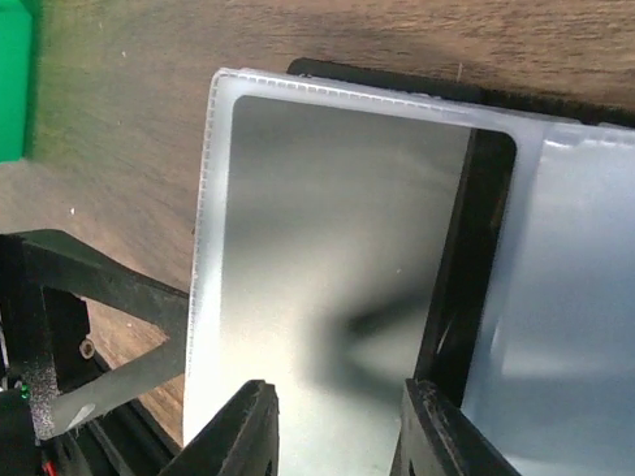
**camera to pixel (311, 151) distance pls
Answer in millimeters. Roughly is fine.**
approx. 94 millimeters

**Compute the depth of pixel (228, 288) in camera coordinates. Answer in millimeters. Roughly is fine.**
approx. 109 millimeters

**camera to pixel (168, 258) distance pls
Answer in millimeters. Roughly is fine.**
approx. 200 millimeters

**Quick one: depth of pixel (371, 376)? Answer in millimeters. Roughly is fine.**
approx. 99 millimeters

**how far pixel (371, 376) from pixel (311, 151)
Answer in millimeters. Roughly is fine.**
approx. 45 millimeters

**How far off is pixel (241, 137) from whoever took this picture? Answer in millimeters. Roughly is fine.**
approx. 100 millimeters

**Pixel (370, 165) is how far from pixel (621, 113)? Answer in millimeters. Roughly is fine.**
approx. 41 millimeters

**How far does pixel (621, 113) lie from the point of view of this shot? Answer in millimeters. Roughly is fine.**
approx. 77 millimeters

